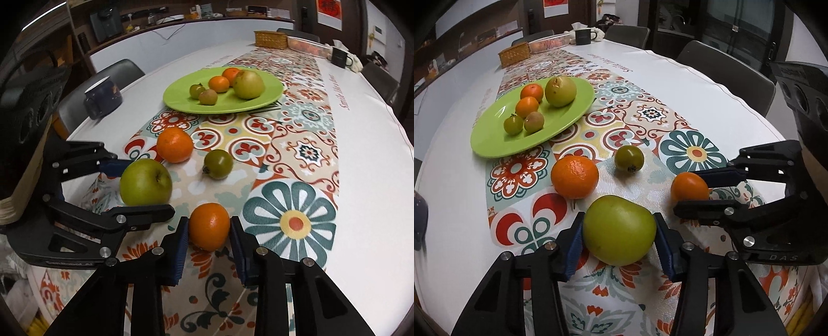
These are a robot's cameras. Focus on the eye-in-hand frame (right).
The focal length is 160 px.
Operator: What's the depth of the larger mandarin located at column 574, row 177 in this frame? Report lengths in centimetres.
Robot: roughly 11.7cm
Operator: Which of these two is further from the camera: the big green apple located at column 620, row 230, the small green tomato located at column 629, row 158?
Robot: the small green tomato
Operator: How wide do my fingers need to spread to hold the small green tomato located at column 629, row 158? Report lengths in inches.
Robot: roughly 1.1in
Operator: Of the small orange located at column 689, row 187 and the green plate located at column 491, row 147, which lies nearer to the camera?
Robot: the small orange
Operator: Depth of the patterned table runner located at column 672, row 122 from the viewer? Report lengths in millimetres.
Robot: roughly 212mm
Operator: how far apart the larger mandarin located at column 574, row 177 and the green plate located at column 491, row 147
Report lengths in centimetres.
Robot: roughly 14.3cm
